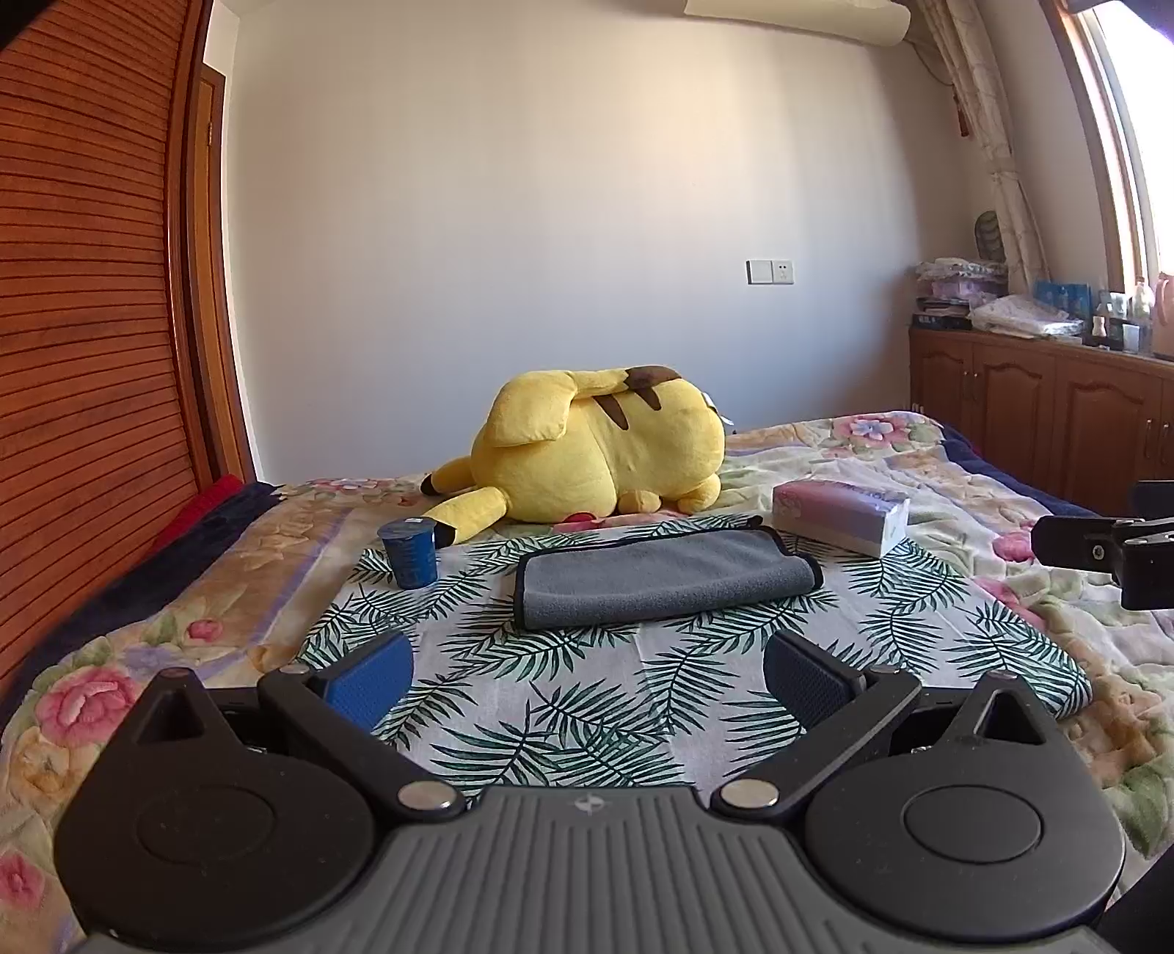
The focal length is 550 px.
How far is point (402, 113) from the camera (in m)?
1.381
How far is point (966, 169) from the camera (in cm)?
146.9
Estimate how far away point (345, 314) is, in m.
1.596
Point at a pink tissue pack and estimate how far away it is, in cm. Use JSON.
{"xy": [866, 521], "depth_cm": 53.8}
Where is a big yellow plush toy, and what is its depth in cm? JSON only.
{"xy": [625, 439], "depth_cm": 77.6}
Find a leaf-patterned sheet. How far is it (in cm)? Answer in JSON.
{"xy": [670, 700], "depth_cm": 36.7}
